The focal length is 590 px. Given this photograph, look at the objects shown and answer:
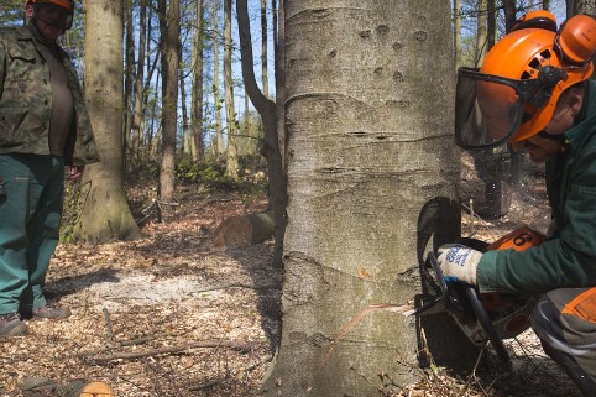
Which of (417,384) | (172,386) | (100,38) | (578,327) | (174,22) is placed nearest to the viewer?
(578,327)

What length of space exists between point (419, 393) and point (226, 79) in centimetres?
2137

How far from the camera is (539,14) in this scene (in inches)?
82.2

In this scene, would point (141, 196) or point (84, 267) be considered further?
point (141, 196)

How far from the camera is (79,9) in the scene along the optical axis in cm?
2313

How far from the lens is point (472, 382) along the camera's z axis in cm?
224

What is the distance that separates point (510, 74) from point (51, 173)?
349 centimetres

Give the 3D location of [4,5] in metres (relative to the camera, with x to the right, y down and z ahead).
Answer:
(-6.78, -4.54, 15.03)

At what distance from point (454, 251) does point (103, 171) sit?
6.40 meters

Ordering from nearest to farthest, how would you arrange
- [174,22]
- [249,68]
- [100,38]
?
[249,68], [100,38], [174,22]

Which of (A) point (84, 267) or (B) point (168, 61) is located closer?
(A) point (84, 267)

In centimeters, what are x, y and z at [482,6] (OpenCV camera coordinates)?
(499, -519, 1540)

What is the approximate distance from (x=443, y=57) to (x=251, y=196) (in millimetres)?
9736

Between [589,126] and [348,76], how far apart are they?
3.00ft

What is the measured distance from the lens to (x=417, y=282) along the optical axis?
2334 mm

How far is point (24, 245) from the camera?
427 centimetres

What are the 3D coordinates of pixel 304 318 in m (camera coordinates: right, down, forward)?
(0.04, 0.49, 2.48)

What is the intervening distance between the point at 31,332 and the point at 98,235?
146 inches

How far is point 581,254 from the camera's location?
1.81 m

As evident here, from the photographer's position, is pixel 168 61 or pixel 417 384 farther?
pixel 168 61

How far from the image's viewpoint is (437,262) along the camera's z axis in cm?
217

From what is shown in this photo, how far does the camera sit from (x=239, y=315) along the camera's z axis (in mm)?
4128

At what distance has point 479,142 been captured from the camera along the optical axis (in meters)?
2.13
